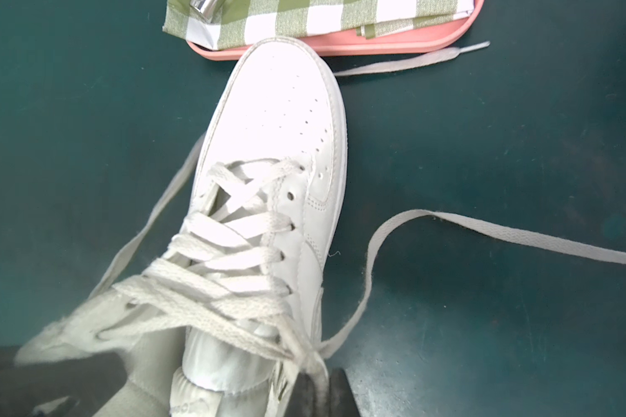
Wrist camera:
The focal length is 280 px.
offset from gripper axis to the pink tray located at (430, 39): 7.3 centimetres to the right, 10.9 centimetres up.
the pink tray located at (430, 39) ahead of fingertips along the tool axis: 14.9 centimetres.
